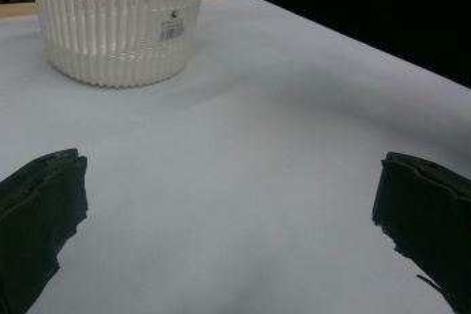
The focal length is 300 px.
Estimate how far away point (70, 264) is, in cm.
15.1
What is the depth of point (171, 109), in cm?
27.0
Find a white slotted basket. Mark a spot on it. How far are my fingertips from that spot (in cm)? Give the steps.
Where the fingertips would meet: pixel (225, 170), depth ≈ 11.4 cm
White slotted basket: pixel (119, 29), depth ≈ 23.5 cm
Forward = object depth - fingertip depth = 23.5 - 11.4 = 12.1 cm
Right of the fingertips ≈ -7.4 cm
Down from the fingertips ≈ -10.4 cm
Distance = sqrt(forward^2 + right^2 + down^2) = sqrt(12.1^2 + (-7.4)^2 + (-10.4)^2) = 17.6 cm
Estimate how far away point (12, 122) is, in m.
0.22
